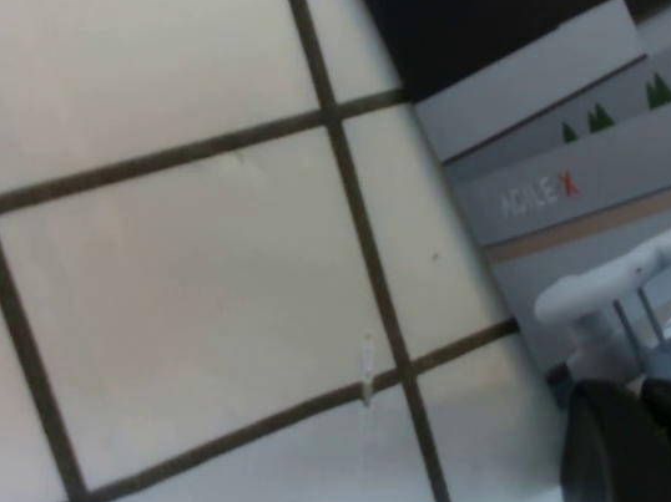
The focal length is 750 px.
Prompt: how far is the point at (571, 451) from the point at (371, 77) in real life
Options: 14.7 cm | 6.9 cm
Response: 6.9 cm

Prompt: What's the distance from my viewpoint to the point at (506, 15)?
Options: 88.3 cm | 46.8 cm | 13.1 cm | 24.8 cm
Response: 13.1 cm

Prompt: How far is the point at (10, 135) away from the point at (284, 26)?
Options: 7.5 cm | 12.2 cm | 4.6 cm
Response: 4.6 cm

Prompt: Tell me the distance from the camera to the point at (10, 135).
Options: 33.5 cm | 6.6 cm | 19.5 cm | 11.3 cm
Response: 11.3 cm

